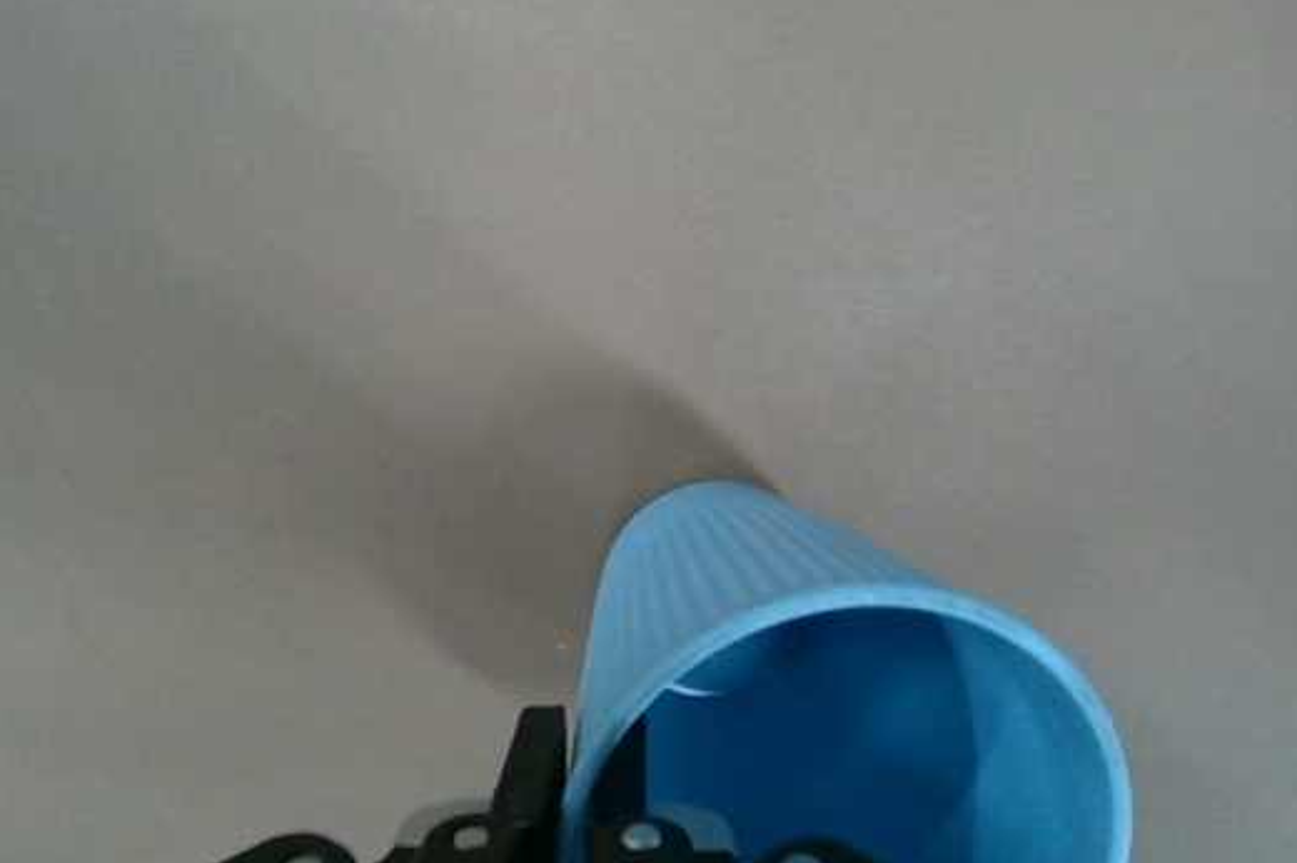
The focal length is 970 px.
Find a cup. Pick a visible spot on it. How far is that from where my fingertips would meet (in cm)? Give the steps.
Where the fingertips would meet: at (580, 805), depth ≈ 16.4 cm
Cup: at (824, 692), depth ≈ 21.1 cm
Ahead = object depth − fingertip depth = 21.1 − 16.4 = 4.7 cm
Right of the fingertips ≈ 5.0 cm
Down from the fingertips ≈ -0.7 cm
Distance = √(ahead² + right² + down²) = √(4.7² + 5.0² + (-0.7)²) = 6.9 cm
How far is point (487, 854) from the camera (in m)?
0.12
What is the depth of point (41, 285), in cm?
20.4
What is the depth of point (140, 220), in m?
0.20
